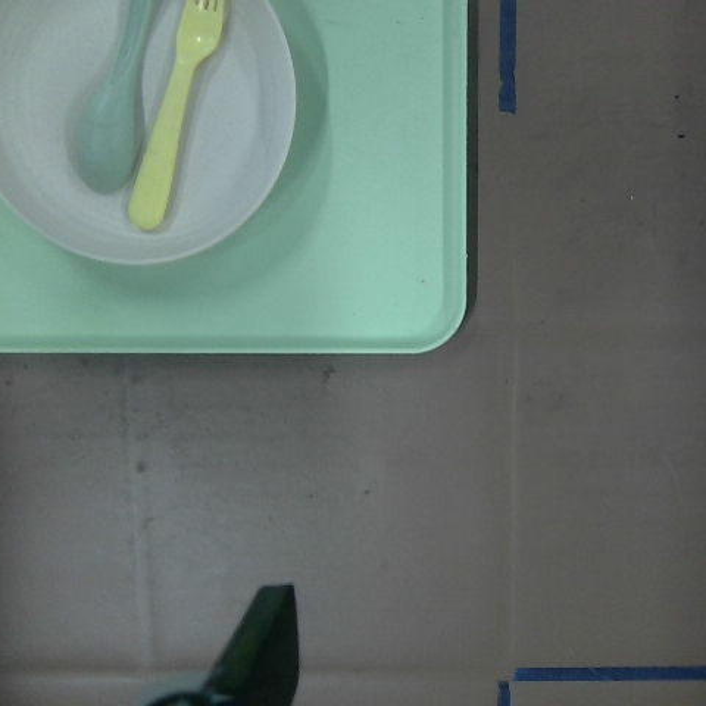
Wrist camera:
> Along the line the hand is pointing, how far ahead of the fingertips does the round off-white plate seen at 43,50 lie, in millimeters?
274 mm ahead.
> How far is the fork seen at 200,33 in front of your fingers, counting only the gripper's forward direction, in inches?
Close to 10.7 in.
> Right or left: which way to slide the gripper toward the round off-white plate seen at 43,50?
Left, no doubt.
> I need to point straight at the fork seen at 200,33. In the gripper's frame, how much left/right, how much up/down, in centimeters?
It's 16.4 cm left and 22.4 cm up in the gripper's frame.
